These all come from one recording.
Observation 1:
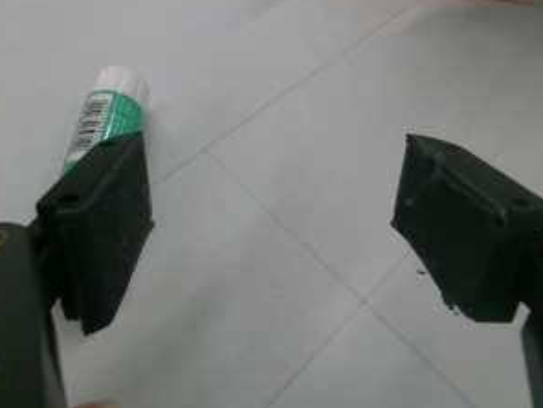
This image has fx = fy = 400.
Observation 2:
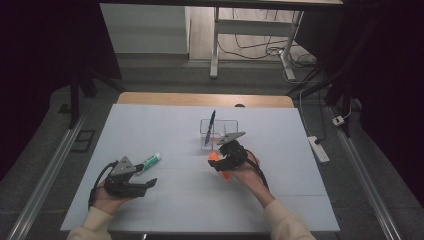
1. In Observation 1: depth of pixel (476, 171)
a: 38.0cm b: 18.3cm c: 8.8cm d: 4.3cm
c
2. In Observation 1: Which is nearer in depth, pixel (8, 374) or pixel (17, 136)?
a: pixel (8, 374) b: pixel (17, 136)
a
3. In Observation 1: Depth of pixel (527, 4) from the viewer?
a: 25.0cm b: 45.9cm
a
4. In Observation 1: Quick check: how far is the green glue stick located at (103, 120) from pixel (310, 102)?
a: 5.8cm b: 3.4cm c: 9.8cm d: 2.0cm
c
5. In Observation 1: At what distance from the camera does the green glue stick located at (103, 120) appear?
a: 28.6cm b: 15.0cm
b
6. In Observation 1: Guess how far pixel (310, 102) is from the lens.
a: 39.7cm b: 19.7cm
b
